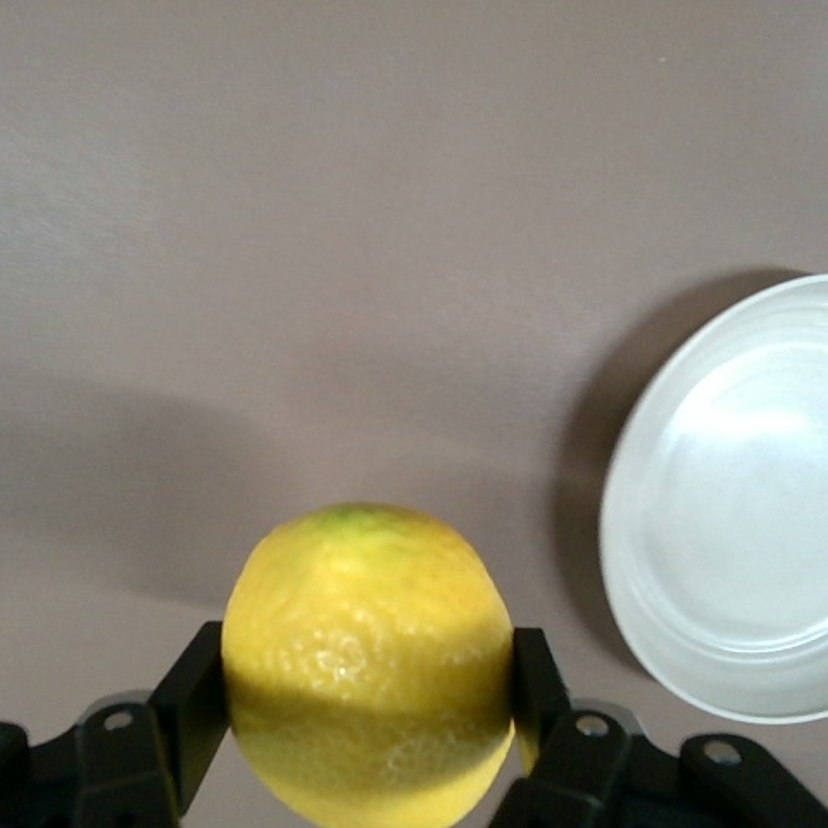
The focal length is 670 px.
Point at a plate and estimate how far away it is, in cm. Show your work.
Position in the image: (784, 516)
Endpoints: (781, 285), (781, 721)
Size in pixels = 721 - 285 = 436 px
Actual size ≈ 19.3 cm
Depth = focal length · actual size / size in pixels = 670 · 19.3 / 436 = 29.7 cm
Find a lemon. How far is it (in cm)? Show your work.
Position in the image: (370, 633)
Endpoints: (225, 665), (509, 665)
Size in pixels = 509 - 225 = 284 px
Actual size ≈ 6.0 cm
Depth = focal length · actual size / size in pixels = 670 · 6.0 / 284 = 14.2 cm
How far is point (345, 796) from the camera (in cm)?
12.9
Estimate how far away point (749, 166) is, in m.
0.28
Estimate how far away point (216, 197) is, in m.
0.25
